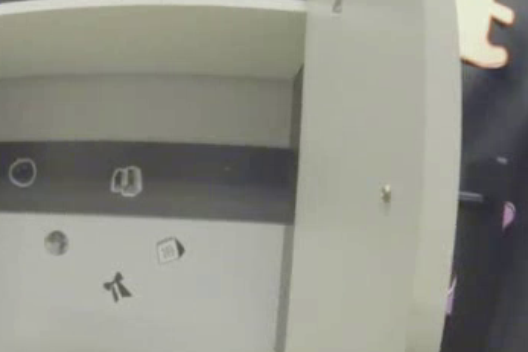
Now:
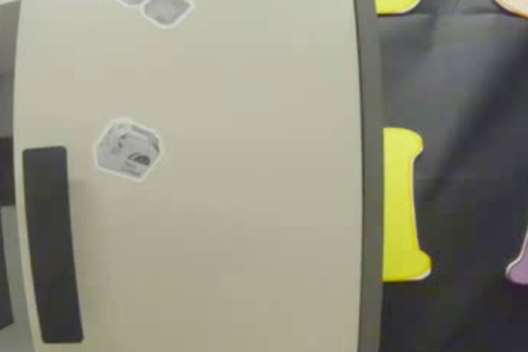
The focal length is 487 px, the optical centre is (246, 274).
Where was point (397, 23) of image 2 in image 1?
hidden
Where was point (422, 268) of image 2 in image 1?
hidden
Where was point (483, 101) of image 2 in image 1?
hidden
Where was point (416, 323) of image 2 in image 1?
hidden
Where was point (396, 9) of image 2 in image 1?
hidden
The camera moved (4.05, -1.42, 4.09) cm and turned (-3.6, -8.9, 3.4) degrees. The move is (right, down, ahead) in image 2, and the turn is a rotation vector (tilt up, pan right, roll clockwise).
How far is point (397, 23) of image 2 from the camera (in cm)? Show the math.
Match in image 1: hidden, so can't triangulate
Depth: about 80.0 cm
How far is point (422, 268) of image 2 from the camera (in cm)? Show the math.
Match in image 1: hidden, so can't triangulate
Depth: about 87.3 cm
